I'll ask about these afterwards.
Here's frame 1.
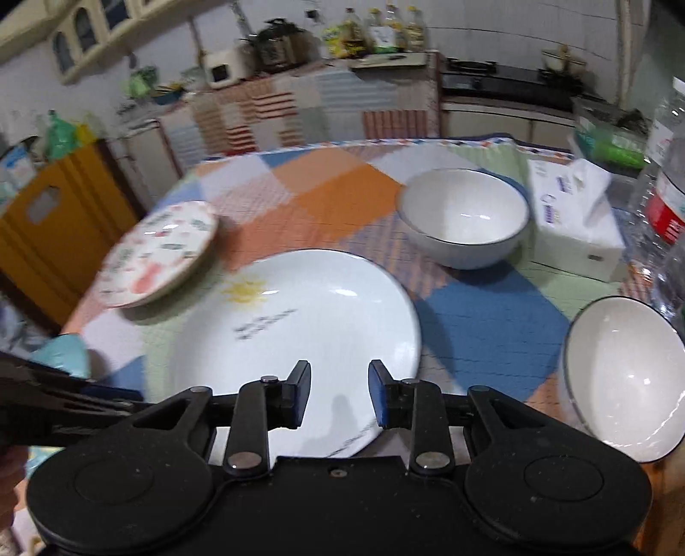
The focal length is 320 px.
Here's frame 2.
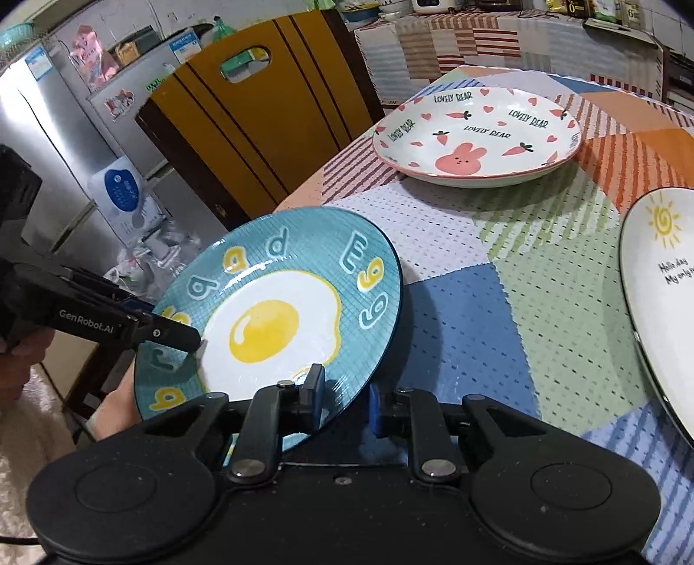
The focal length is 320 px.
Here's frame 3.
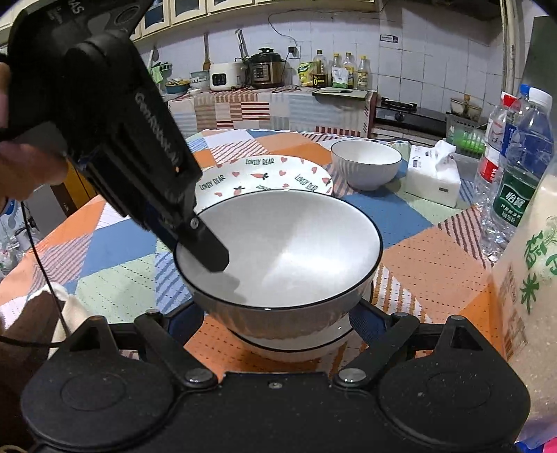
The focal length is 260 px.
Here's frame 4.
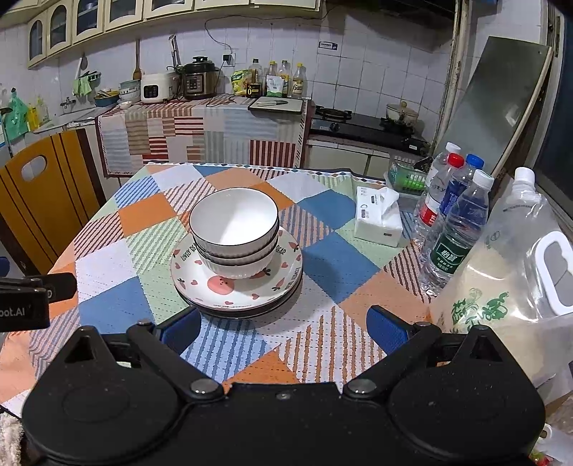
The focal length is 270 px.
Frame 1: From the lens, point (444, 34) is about one hundred three centimetres away.
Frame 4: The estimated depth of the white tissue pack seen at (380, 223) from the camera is forty-nine centimetres.
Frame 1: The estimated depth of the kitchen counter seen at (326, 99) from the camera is one hundred eight centimetres.
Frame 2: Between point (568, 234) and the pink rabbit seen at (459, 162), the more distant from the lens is the pink rabbit seen at (459, 162).
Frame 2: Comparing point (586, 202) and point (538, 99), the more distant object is point (538, 99).
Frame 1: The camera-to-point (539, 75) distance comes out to ninety-three centimetres.
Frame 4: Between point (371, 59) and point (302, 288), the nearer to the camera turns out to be point (302, 288).
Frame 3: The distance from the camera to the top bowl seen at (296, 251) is nineteen centimetres.
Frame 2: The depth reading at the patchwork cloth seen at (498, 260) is nineteen centimetres.
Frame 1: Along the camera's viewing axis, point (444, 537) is four centimetres out.
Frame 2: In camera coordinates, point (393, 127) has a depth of thirty centimetres.
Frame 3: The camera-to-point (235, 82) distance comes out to one hundred fifty centimetres.
